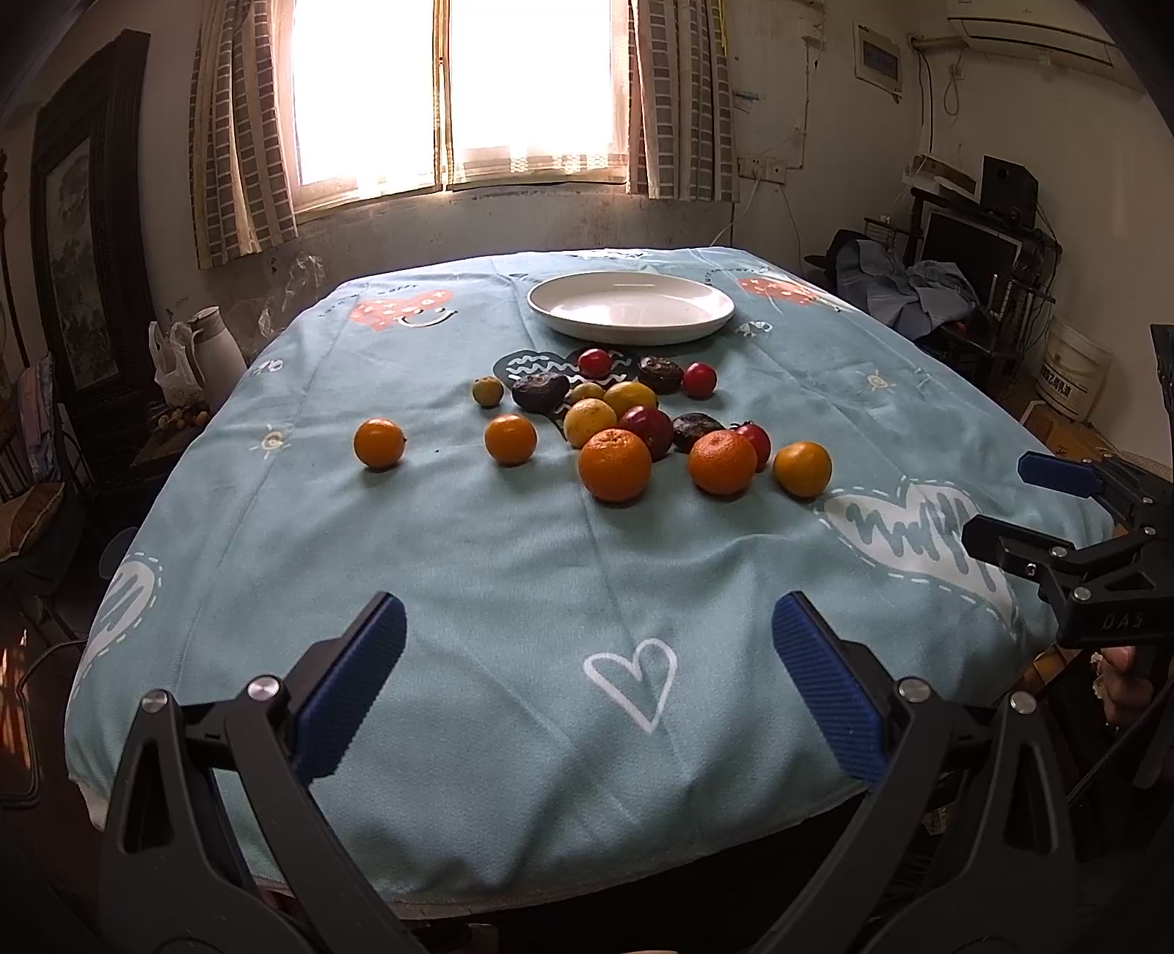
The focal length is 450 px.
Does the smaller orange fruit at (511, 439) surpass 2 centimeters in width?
Yes

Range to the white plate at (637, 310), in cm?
56.0 centimeters

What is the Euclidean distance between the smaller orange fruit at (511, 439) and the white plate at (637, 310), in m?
0.335 meters

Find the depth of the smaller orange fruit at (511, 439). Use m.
0.305 meters

